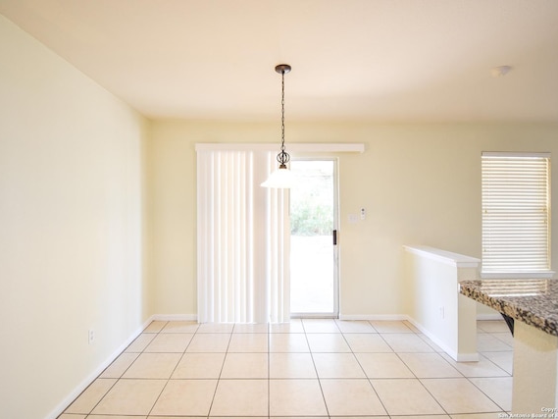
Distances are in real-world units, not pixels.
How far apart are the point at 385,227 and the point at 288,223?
1248 mm

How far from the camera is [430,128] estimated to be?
3.76 meters

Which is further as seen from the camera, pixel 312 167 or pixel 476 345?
pixel 312 167

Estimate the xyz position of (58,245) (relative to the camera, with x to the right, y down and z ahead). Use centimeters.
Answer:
(-153, 25, 195)

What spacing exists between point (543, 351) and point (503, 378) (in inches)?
86.5

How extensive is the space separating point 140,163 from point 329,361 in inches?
113

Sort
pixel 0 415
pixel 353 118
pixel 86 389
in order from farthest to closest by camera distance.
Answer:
pixel 353 118 > pixel 86 389 > pixel 0 415

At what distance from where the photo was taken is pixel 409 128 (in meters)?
3.75

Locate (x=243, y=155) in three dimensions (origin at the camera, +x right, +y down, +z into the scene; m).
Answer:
(-0.44, -0.67, 3.58)

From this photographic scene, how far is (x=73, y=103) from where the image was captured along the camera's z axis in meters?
2.13

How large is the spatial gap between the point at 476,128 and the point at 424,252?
1.84 metres

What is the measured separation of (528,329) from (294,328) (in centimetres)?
280

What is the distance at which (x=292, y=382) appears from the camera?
93.4 inches

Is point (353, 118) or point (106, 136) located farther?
point (353, 118)

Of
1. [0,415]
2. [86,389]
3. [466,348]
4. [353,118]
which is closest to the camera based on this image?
[0,415]

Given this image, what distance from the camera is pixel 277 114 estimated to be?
3333mm

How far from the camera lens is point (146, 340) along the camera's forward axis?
121 inches

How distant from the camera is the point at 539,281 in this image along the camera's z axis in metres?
1.21

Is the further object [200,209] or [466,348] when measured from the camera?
[200,209]

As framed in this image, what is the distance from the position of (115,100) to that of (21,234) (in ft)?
5.27

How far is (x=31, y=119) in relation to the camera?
174cm

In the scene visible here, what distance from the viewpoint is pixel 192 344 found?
2996 mm

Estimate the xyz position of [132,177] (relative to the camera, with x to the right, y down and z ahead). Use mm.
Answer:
(-1583, -351, 3082)
